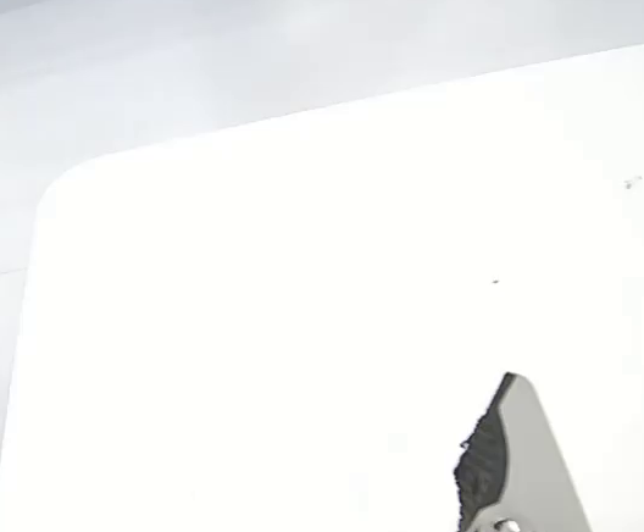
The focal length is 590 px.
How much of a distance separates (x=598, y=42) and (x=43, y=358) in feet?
5.57

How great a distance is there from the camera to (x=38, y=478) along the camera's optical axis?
0.26 metres

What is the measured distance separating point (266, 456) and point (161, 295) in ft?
0.40

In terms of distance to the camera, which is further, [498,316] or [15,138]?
[15,138]

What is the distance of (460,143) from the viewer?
0.42 m

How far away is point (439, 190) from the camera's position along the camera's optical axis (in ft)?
1.30

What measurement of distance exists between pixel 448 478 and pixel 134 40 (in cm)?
188.1

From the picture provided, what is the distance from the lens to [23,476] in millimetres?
265

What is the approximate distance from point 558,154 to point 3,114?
1677 mm

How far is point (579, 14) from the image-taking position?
1.76m

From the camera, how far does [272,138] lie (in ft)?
1.42

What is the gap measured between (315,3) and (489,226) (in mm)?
1709

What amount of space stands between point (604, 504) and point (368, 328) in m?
0.13

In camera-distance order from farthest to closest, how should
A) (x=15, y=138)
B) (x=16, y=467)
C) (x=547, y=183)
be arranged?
(x=15, y=138)
(x=547, y=183)
(x=16, y=467)

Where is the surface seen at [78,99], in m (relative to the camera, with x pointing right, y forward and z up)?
(-0.697, 1.660, 0.491)

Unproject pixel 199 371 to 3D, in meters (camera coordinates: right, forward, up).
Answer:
(-0.065, 0.307, -0.056)

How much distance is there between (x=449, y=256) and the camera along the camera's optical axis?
1.181 ft

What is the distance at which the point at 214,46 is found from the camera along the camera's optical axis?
1.78 m

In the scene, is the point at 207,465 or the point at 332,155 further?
the point at 332,155

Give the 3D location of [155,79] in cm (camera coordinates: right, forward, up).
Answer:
(-47.2, 168.9, 53.5)

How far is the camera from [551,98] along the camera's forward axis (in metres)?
0.45

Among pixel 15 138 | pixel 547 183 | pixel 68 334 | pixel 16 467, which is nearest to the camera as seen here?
pixel 16 467
